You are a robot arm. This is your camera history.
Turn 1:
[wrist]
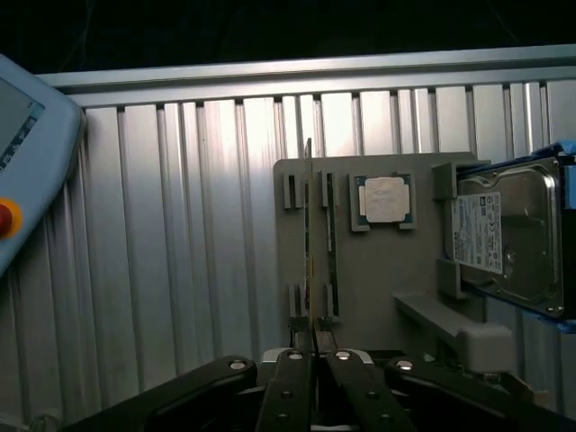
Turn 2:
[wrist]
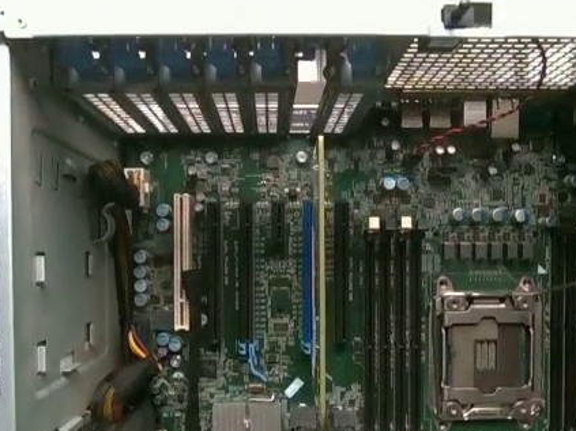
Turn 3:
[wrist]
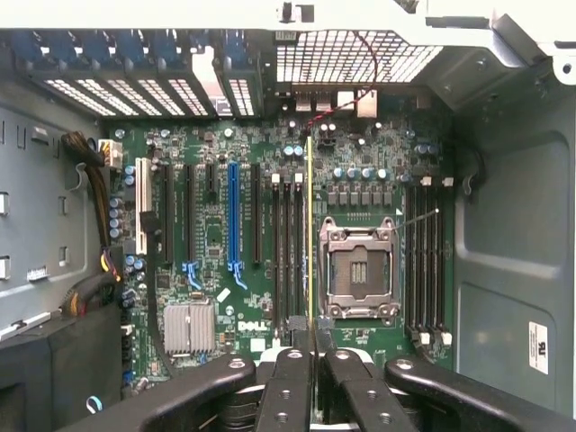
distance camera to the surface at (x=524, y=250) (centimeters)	24.6
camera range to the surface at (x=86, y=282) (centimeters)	26.3
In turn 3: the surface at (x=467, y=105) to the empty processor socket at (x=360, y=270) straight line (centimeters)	16.3
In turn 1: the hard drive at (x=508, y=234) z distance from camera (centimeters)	25.3
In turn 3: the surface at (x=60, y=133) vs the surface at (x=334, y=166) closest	surface at (x=60, y=133)
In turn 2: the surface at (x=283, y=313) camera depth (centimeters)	34.5
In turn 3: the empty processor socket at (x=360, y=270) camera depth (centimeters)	33.0
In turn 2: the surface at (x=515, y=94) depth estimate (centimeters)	32.6
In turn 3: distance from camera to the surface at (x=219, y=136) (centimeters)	32.8
